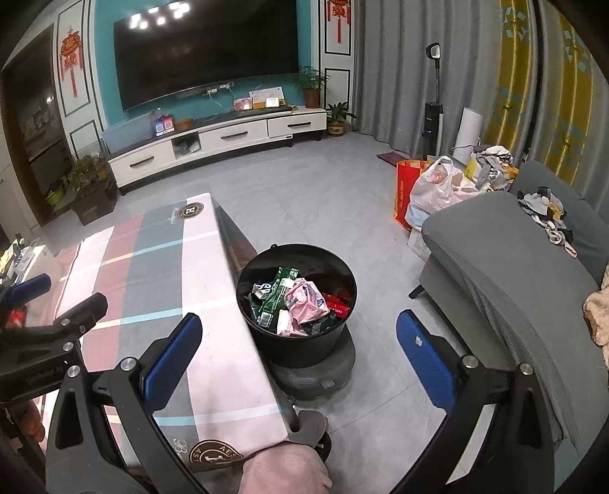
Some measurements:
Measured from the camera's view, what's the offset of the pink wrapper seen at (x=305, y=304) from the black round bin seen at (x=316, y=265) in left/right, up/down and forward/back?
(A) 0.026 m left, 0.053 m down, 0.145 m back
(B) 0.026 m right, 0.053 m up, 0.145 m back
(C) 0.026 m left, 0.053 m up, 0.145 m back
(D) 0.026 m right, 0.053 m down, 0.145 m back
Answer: A
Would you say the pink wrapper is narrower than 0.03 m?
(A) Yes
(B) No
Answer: B
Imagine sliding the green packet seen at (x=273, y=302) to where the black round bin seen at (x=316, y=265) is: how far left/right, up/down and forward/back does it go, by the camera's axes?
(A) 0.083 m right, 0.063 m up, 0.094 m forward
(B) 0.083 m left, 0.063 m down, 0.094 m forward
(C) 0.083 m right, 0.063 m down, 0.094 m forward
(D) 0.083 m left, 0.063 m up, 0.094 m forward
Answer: A
